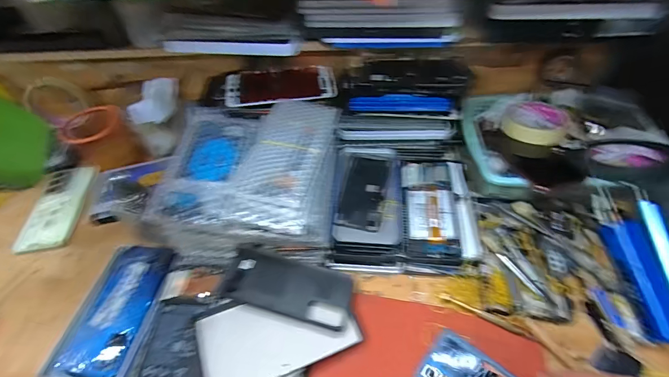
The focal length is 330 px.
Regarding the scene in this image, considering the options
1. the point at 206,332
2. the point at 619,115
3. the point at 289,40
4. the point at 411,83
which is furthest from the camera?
the point at 619,115

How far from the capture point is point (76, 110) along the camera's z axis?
1.928 feet

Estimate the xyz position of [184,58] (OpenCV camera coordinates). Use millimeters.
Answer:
(-219, -189, 487)

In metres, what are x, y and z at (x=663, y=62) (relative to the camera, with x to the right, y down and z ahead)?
(0.484, -0.186, 0.493)

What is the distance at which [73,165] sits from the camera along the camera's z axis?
1.937 ft

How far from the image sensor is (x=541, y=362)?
0.36 m

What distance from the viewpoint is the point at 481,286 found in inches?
16.32

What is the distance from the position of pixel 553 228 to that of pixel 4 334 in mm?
719

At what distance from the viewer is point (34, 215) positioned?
0.52 meters

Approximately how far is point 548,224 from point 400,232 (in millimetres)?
200

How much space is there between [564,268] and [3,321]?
71.2 centimetres

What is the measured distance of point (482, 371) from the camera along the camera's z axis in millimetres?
353

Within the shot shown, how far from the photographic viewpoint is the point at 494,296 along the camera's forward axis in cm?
40.6

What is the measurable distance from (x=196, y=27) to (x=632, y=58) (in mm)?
644

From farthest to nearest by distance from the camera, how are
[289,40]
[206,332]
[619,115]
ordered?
[619,115] > [289,40] > [206,332]

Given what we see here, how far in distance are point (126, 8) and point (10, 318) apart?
421 millimetres

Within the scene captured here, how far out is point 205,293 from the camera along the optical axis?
15.97 inches

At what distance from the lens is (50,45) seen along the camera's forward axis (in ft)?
1.54

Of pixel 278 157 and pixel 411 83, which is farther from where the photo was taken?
pixel 411 83

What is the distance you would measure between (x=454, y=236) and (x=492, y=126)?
0.713 feet

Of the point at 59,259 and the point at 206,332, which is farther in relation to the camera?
the point at 59,259

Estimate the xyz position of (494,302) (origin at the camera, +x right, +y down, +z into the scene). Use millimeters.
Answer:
(193, 138, 403)

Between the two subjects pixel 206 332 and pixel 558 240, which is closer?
pixel 206 332
